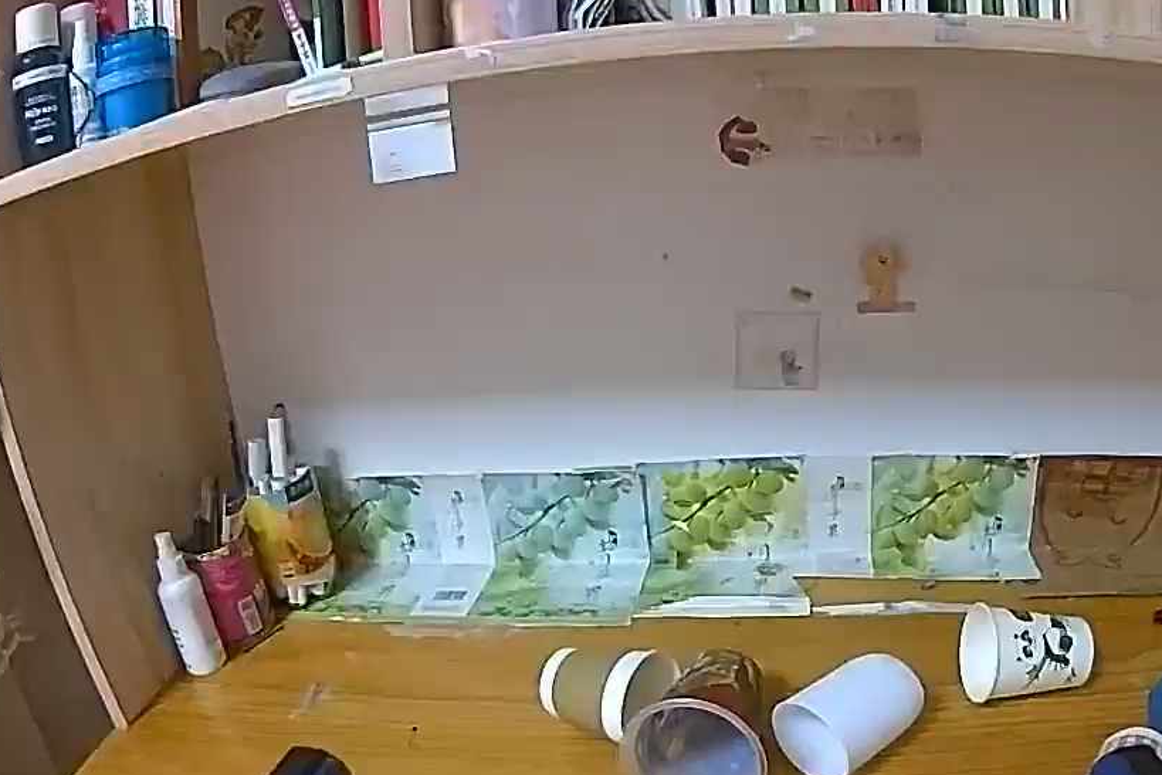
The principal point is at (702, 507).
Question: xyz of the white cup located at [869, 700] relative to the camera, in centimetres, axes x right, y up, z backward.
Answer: [10.1, -12.6, -54.9]

